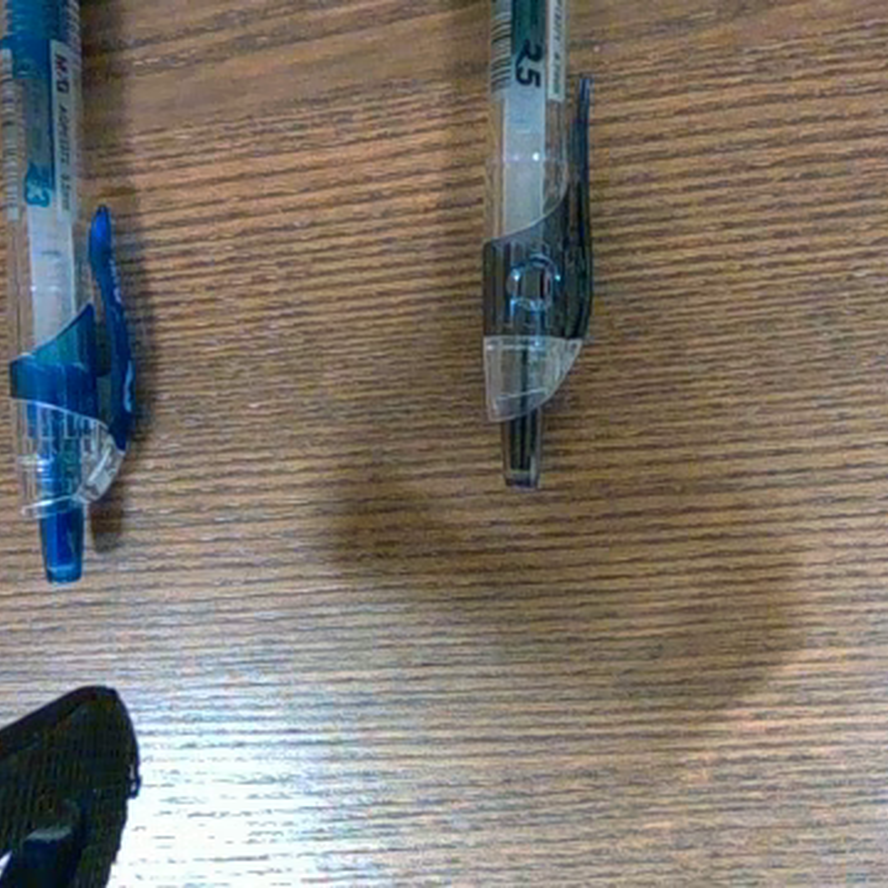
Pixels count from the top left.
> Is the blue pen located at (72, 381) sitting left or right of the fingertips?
left
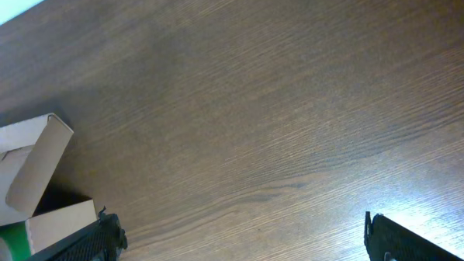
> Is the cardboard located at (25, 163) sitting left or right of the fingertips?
left
